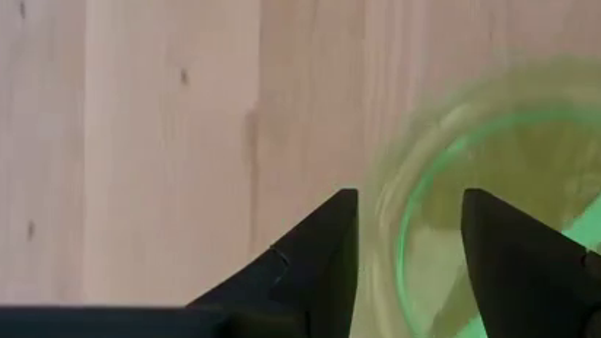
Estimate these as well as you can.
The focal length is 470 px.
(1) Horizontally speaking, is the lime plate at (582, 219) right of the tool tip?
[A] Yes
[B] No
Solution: A
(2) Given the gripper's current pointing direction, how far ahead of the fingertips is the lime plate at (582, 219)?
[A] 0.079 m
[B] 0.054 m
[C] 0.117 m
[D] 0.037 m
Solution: B
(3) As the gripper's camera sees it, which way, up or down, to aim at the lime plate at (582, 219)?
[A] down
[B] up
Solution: A
